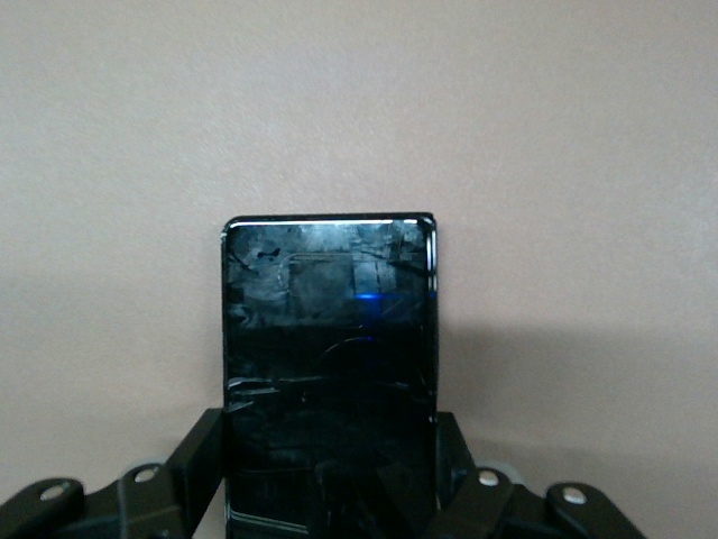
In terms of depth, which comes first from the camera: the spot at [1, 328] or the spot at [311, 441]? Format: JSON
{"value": "spot at [311, 441]"}
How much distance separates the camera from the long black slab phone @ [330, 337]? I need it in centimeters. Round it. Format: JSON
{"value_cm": 13}
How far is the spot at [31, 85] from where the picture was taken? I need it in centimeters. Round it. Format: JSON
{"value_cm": 16}
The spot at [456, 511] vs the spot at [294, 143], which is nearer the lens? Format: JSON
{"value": "spot at [456, 511]"}
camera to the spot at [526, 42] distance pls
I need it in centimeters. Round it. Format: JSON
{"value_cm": 15}
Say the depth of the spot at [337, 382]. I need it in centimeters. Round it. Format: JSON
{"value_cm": 13}
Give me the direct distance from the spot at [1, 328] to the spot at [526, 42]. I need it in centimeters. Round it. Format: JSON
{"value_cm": 22}
